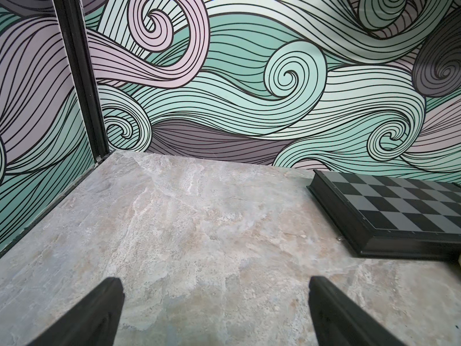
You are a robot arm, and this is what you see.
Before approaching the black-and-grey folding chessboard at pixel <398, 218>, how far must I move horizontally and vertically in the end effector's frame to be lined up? 27.6 centimetres right and 9.6 centimetres down
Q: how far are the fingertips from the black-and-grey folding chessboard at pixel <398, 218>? approximately 33.9 centimetres
